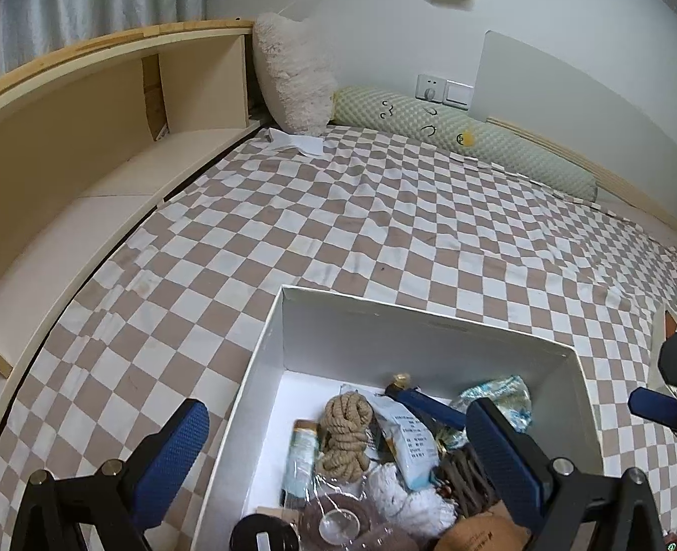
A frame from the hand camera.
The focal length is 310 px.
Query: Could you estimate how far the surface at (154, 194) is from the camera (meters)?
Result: 0.443
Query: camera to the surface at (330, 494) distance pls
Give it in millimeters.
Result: 180
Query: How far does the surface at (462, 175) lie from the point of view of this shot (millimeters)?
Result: 683
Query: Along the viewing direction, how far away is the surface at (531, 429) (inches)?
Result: 9.2
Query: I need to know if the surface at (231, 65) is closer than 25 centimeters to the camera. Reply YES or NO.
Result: NO.
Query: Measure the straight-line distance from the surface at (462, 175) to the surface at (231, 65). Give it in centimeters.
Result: 60.6
